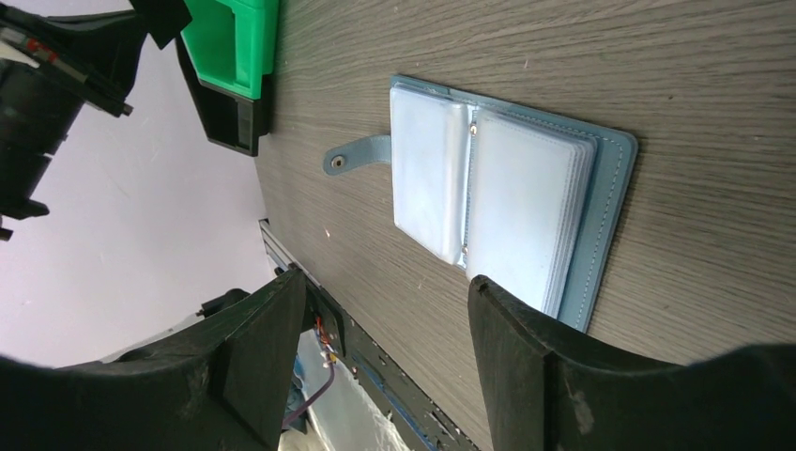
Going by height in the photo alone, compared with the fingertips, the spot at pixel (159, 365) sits lower.
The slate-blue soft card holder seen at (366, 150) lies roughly 14 cm from the fingertips.
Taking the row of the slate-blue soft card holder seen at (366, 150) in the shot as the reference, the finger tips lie below it.
